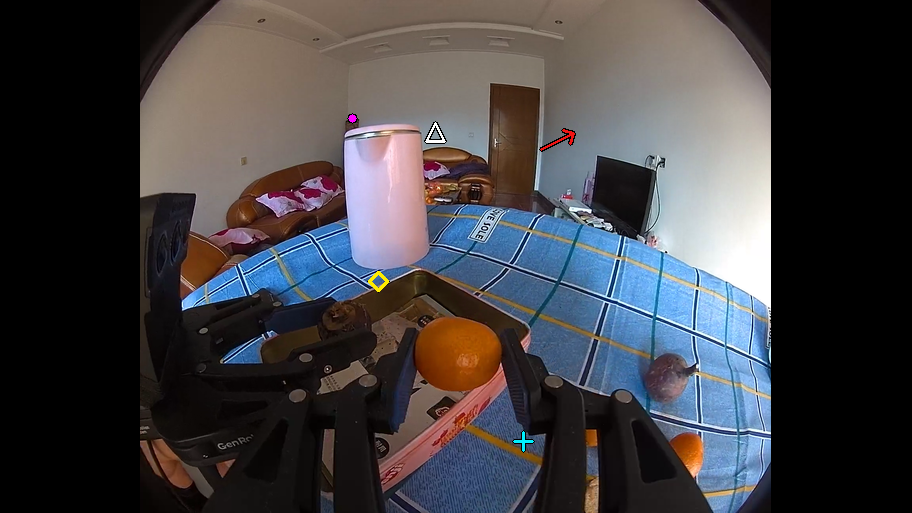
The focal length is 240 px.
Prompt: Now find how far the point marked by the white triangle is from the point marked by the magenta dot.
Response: 1.65 meters

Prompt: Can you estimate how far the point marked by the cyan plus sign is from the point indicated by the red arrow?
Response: 3.27 meters

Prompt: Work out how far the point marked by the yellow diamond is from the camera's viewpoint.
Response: 0.33 meters

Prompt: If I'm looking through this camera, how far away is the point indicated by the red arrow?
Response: 2.44 meters

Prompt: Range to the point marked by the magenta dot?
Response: 3.52 meters

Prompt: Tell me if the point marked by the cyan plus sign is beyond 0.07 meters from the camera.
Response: Yes

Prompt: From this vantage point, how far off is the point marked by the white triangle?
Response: 3.69 meters

